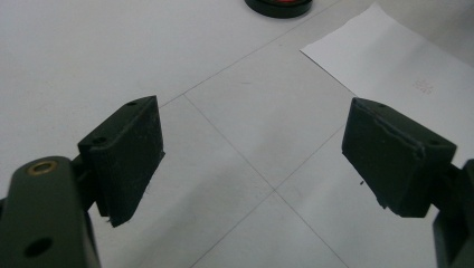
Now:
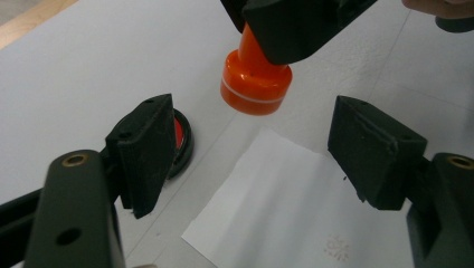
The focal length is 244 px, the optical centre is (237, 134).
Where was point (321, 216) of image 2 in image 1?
[412, 68]
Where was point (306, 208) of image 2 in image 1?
[401, 61]
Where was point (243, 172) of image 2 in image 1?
[351, 29]
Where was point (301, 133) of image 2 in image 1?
[401, 19]
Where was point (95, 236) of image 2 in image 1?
on the gripper
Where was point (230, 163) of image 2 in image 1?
[341, 21]
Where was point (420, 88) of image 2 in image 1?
out of view
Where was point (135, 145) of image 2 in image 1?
on the gripper
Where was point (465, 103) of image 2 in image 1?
out of view
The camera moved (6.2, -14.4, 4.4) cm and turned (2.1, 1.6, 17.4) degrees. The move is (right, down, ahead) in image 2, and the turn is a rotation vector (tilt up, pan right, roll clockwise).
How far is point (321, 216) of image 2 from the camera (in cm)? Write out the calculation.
Match in image 1: (412, 68)
Lens distortion: small
Without the rotation = (412, 68) rotated by (-2.1, -1.6, -17.4) degrees = (375, 32)
Parallax in y = 32 - 216 = -184 px
Pixels from centre = 32 - 134 = -102 px
Depth = (focal length * move down - pixels from centre * move ahead) / parallax = (244 * (-14.4) - (-102) * 4.4) / (-184) = (-3513.6 - (-448.8)) / (-184) = -3064.8 / (-184) = 16.7 cm
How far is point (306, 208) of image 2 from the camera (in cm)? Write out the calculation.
Match in image 1: (401, 61)
Lens distortion: small
Without the rotation = (401, 61) rotated by (-2.1, -1.6, -17.4) degrees = (362, 29)
Parallax in y = 29 - 208 = -179 px
Pixels from centre = 29 - 134 = -105 px
Depth = (focal length * move down - pixels from centre * move ahead) / parallax = (244 * (-14.4) - (-105) * 4.4) / (-179) = (-3513.6 - (-462)) / (-179) = -3051.6 / (-179) = 17.0 cm
